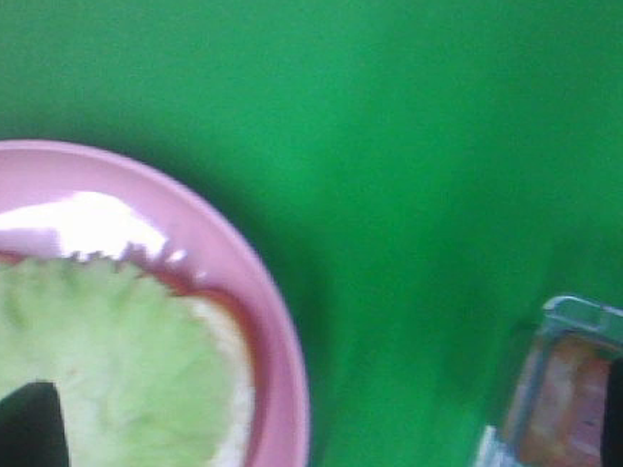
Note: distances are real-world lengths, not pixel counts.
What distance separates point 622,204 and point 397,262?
0.330 ft

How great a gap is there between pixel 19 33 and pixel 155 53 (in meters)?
0.053

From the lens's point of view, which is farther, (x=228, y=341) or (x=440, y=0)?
(x=440, y=0)

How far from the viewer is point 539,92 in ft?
0.996

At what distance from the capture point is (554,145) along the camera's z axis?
0.998 ft

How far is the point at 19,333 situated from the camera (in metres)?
0.258

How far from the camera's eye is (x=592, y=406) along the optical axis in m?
0.298

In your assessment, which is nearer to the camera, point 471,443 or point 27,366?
point 27,366

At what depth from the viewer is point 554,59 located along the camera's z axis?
0.304 meters

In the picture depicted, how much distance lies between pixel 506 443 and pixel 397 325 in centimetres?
6.7

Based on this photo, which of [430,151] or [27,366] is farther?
[430,151]

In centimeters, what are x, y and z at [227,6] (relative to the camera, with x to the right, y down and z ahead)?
(-3.4, -9.3, 29.4)

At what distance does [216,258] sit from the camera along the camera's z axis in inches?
10.75

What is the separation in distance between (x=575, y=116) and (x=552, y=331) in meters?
0.092

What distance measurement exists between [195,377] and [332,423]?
0.066 meters

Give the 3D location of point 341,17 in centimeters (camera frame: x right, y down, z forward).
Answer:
(1.3, -8.9, 29.8)

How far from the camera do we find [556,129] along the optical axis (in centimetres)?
30.4

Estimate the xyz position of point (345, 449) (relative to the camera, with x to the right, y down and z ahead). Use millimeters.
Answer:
(14, 89, 295)

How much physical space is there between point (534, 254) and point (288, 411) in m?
0.124

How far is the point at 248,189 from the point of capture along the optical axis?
29.4cm

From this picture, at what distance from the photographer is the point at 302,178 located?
0.971 ft
